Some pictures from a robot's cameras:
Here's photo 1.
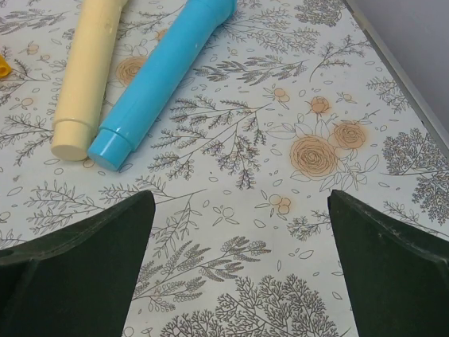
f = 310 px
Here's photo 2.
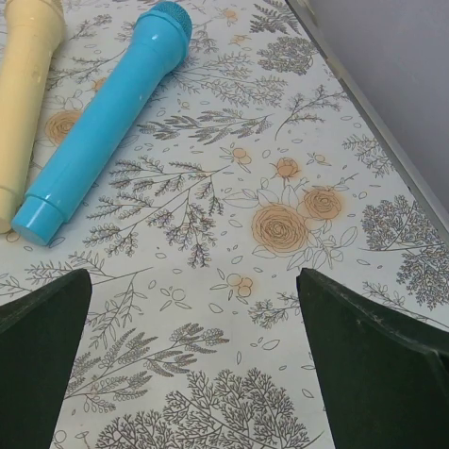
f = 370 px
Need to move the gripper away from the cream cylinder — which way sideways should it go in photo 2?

right

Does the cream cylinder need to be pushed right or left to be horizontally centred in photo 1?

right

